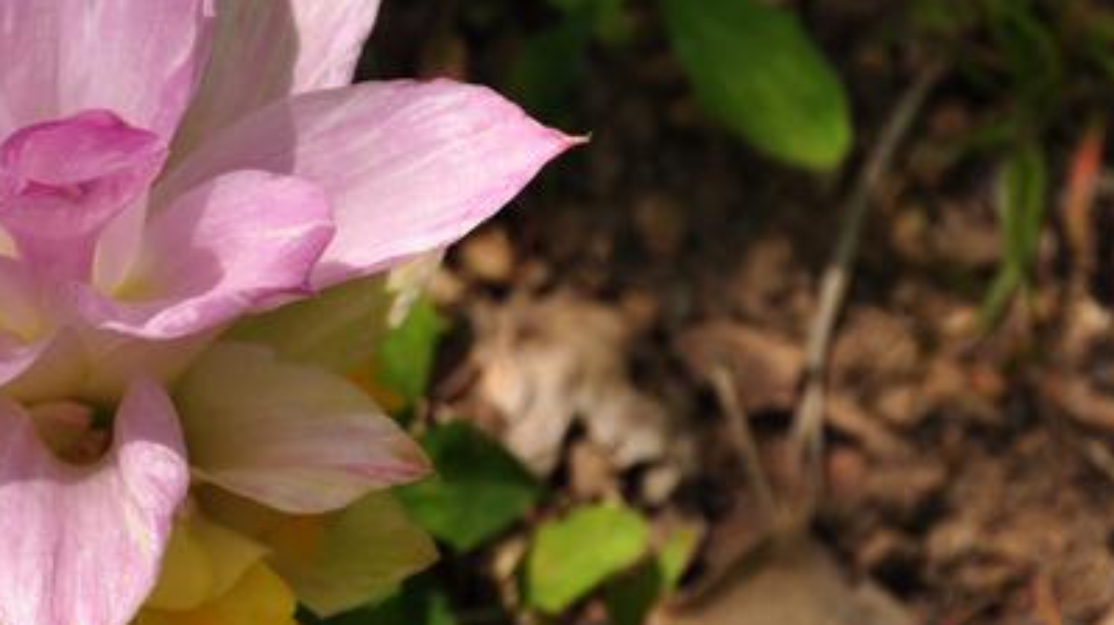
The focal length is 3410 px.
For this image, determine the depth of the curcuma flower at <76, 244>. Roughly 12.1 inches
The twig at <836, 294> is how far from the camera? Roughly 18.2 inches
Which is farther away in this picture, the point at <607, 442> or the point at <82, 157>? The point at <607, 442>
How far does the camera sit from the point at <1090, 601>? Roughly 17.4 inches
